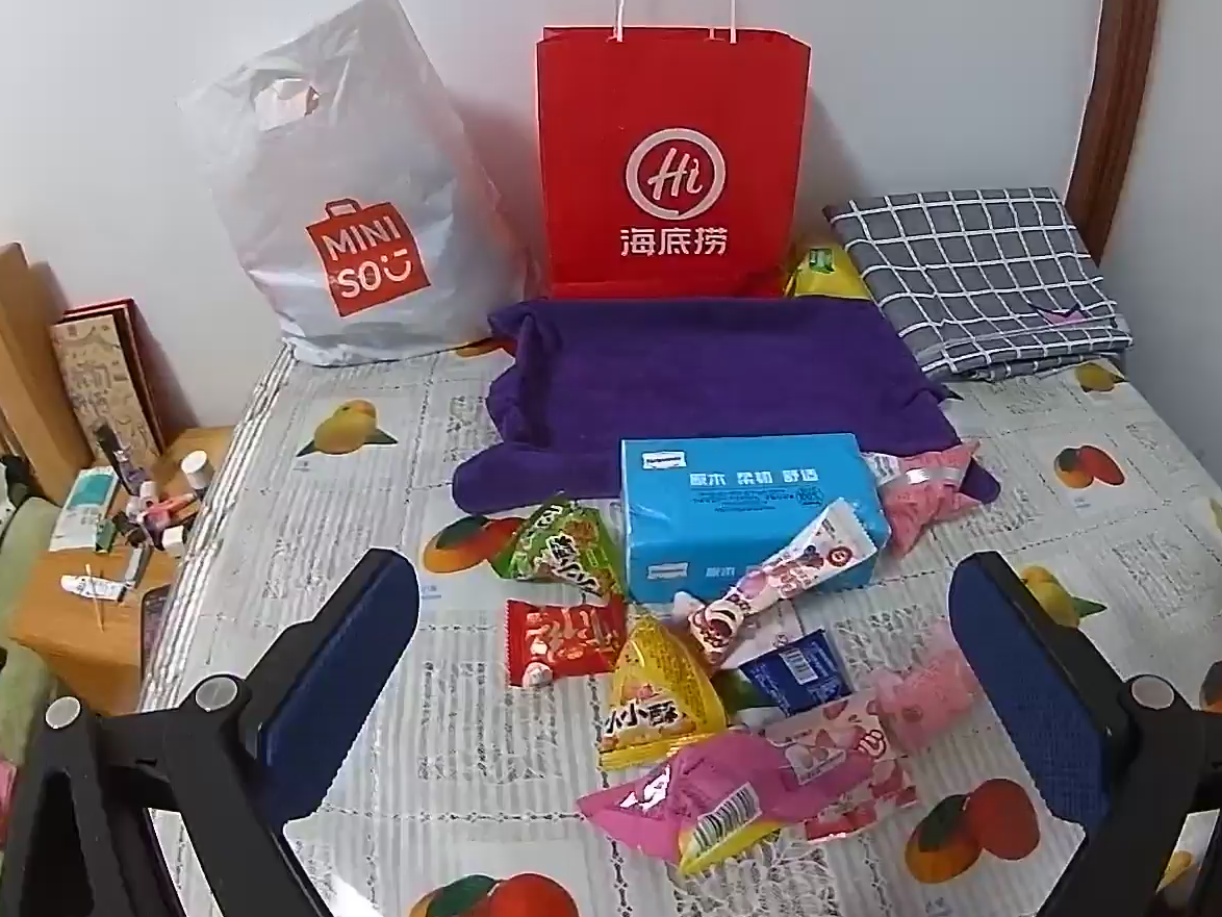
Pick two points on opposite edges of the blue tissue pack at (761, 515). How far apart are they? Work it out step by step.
Actual size ≈ 15.1 cm
Edge pixels: (624, 522), (881, 510)
Apparent size = √((881 - 624)² + (522 - 510)²) = 257 px
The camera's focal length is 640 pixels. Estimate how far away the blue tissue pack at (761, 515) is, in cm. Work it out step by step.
Distance from the camera = focal length × actual size / apparent size = 640 × 15.1 / 257 = 37.6 cm
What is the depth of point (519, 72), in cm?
56.1
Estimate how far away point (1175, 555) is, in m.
0.39
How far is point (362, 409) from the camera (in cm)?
49.4
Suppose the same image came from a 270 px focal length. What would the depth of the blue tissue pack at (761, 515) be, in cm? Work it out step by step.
Distance from the camera = focal length × actual size / apparent size = 270 × 15.1 / 257 = 15.9 cm
